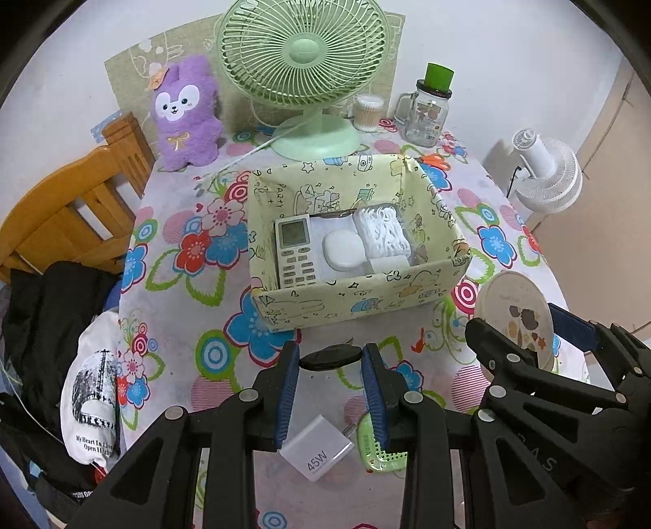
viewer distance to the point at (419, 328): 27.3 centimetres.
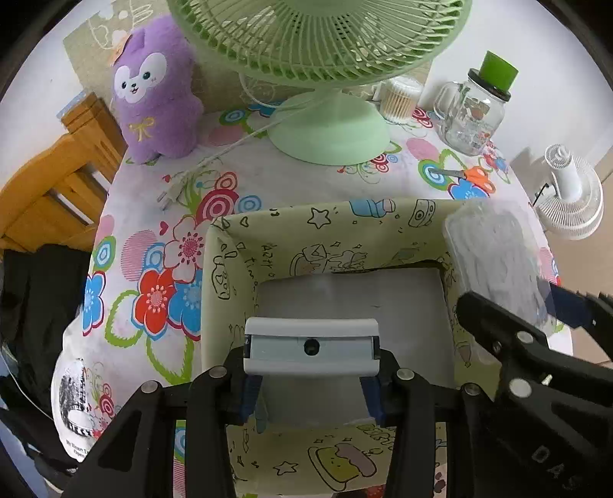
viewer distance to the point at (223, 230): 12.7 centimetres.
